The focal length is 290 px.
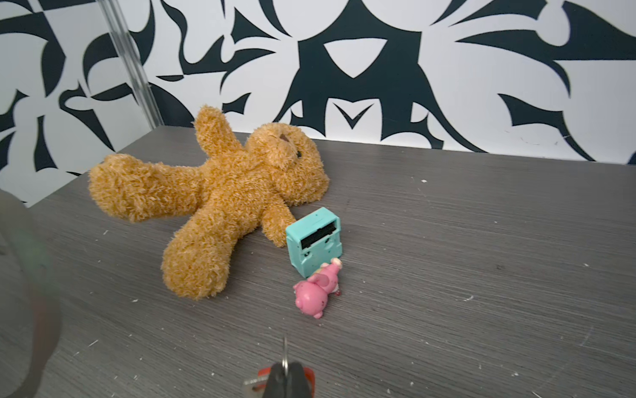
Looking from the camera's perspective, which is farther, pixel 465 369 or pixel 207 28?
pixel 207 28

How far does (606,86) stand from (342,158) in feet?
1.30

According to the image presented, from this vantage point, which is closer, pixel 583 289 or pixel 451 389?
pixel 451 389

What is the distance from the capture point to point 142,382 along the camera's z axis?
25.9cm

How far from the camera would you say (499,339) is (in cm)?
28.3

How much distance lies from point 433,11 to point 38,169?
33.32 inches

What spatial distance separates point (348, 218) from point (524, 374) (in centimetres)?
24.3

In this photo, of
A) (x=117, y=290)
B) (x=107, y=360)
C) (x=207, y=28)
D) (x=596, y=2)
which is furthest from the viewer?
(x=207, y=28)

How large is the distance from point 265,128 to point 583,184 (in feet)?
1.53

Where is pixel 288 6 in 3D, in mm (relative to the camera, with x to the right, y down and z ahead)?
(-61, -347, 568)

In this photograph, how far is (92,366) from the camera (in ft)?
0.89

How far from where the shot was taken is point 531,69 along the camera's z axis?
1.637 ft

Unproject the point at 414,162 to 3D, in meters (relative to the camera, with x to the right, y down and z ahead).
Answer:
(0.168, -0.059, 0.538)

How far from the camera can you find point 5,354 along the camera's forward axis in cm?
28.4

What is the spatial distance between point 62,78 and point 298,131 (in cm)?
60.4

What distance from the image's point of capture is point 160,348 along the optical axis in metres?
0.28

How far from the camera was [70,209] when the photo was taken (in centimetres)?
50.5

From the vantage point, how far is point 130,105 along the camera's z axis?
0.77m

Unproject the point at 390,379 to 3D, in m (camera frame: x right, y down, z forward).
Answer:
(0.063, 0.151, 0.257)

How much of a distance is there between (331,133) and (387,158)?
16.4 cm

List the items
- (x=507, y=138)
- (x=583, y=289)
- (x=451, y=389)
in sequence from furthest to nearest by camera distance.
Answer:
(x=507, y=138)
(x=583, y=289)
(x=451, y=389)

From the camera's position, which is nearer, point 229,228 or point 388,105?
point 229,228

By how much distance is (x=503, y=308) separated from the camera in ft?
1.01
